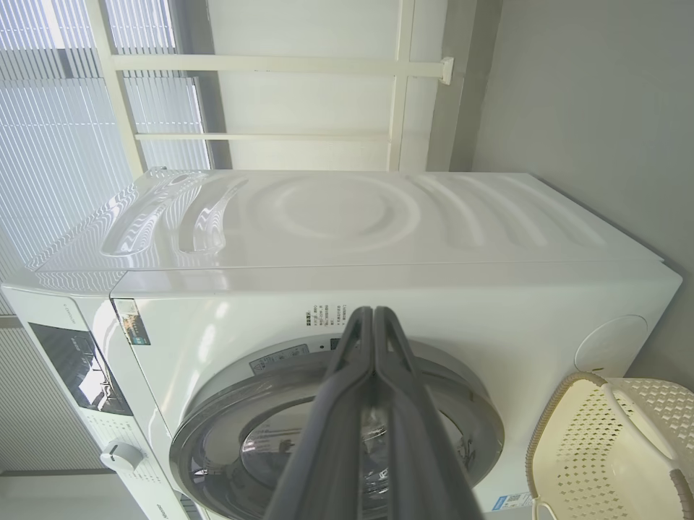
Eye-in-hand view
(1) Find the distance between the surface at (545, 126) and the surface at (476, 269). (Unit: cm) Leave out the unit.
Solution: 53.7
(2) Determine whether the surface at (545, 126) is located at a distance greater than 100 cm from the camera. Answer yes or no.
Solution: no
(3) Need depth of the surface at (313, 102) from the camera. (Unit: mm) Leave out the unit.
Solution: 1216
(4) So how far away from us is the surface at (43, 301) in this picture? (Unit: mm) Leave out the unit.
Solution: 399
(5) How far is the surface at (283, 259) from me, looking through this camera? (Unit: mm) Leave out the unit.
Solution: 467
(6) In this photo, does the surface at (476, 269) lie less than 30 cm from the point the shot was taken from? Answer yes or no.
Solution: no
